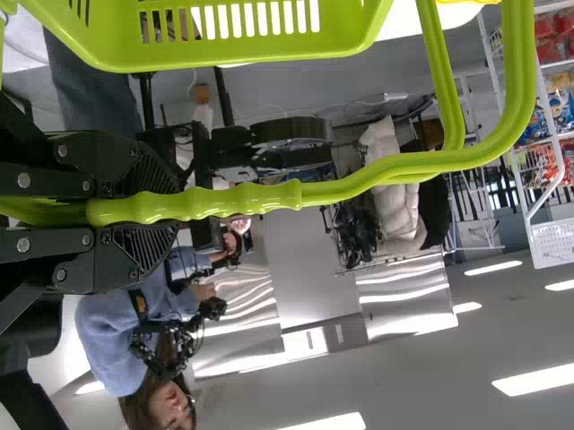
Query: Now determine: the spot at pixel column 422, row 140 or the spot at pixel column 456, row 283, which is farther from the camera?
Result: The spot at pixel column 456, row 283.
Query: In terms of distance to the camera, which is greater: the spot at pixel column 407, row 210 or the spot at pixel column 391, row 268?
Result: The spot at pixel column 391, row 268.
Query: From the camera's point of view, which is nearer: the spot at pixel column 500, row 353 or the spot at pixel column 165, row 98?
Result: The spot at pixel column 165, row 98.
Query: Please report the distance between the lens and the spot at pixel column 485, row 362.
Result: 3.48 m.
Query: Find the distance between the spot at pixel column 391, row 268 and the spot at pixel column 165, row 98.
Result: 2.79 m.
